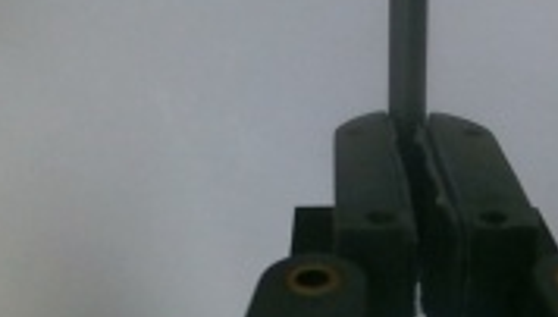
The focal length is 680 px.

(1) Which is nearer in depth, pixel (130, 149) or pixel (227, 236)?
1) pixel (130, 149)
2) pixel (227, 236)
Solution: 2
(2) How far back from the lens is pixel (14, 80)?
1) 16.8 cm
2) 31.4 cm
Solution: 2
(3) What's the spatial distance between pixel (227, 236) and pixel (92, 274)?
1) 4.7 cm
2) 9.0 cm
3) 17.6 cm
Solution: 1
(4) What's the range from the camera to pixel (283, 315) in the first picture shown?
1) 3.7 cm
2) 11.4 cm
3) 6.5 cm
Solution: 3
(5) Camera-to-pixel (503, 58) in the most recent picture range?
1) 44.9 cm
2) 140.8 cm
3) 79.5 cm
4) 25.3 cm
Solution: 4
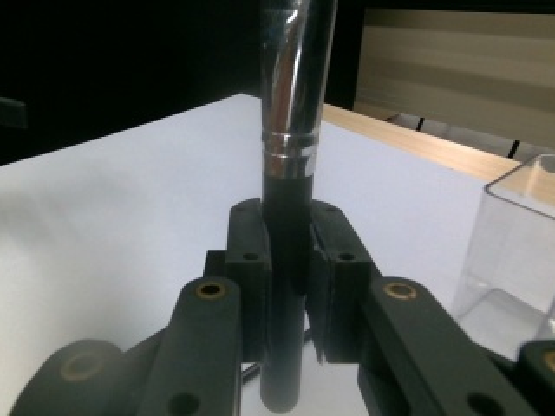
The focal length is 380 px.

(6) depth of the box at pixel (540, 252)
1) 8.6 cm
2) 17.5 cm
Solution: 2
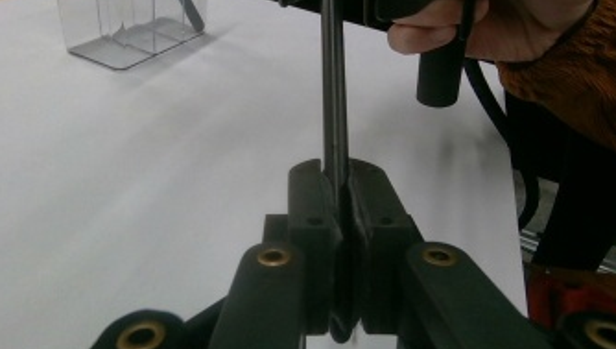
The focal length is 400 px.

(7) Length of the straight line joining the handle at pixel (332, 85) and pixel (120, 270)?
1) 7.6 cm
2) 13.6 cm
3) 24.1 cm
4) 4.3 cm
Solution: 2
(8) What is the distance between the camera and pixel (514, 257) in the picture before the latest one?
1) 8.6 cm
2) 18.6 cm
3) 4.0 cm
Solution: 2
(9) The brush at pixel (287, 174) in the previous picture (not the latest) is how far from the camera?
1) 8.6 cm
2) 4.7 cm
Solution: 1
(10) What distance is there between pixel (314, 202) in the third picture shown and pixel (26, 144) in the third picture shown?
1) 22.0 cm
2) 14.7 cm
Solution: 1
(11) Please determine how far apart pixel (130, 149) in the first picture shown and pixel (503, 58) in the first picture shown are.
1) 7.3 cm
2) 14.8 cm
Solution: 2
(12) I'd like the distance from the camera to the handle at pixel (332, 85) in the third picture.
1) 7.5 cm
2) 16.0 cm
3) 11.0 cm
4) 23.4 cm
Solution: 3
